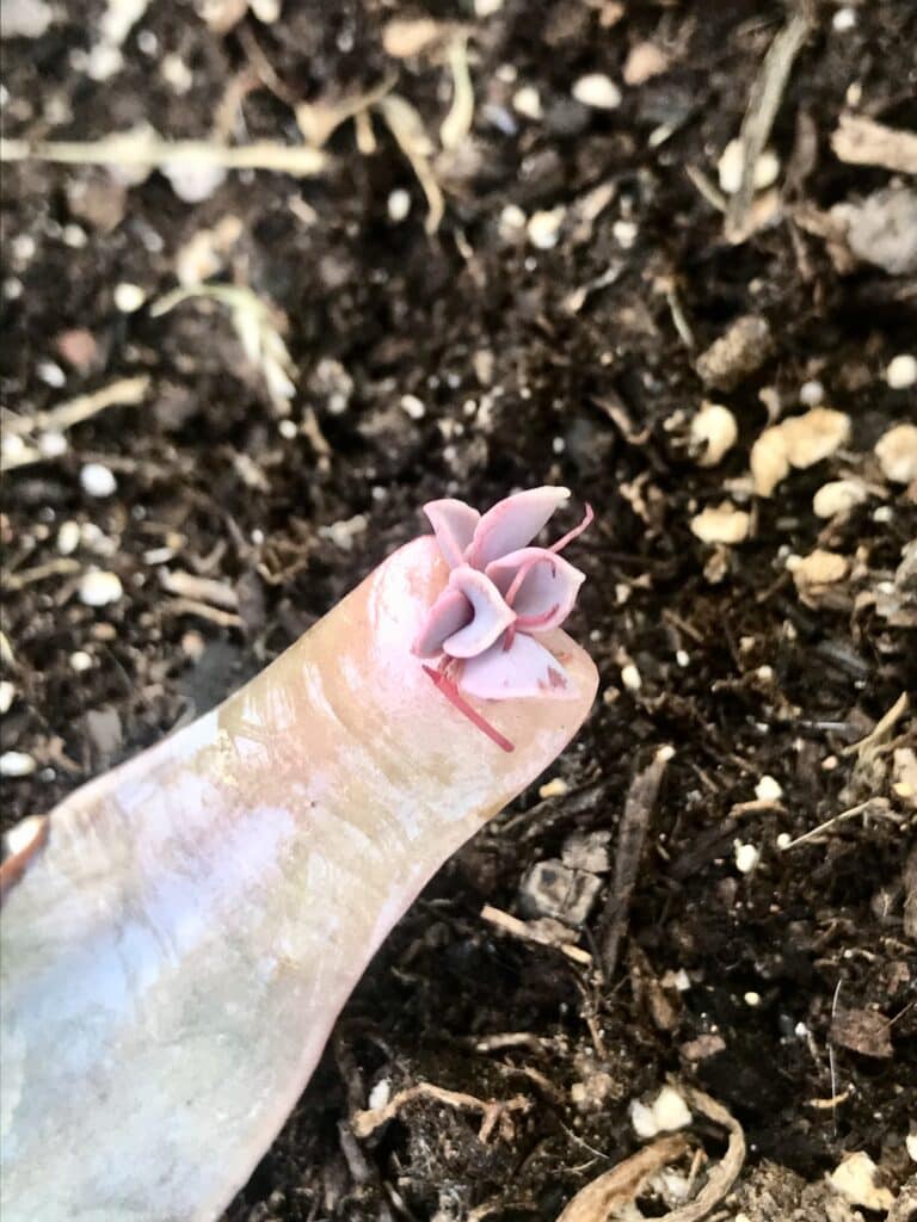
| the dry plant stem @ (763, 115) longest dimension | 0.7 inches |
